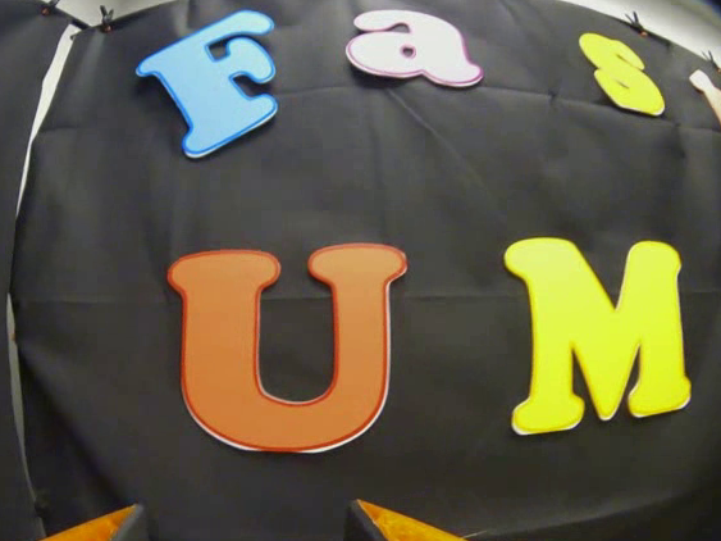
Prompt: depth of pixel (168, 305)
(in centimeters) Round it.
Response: 55 centimeters

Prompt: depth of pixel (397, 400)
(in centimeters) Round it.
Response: 53 centimeters

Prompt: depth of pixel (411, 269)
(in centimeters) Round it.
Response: 58 centimeters

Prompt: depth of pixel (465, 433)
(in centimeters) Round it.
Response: 51 centimeters

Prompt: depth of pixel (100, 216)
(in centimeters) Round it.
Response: 57 centimeters

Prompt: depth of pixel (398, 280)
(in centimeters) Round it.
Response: 57 centimeters

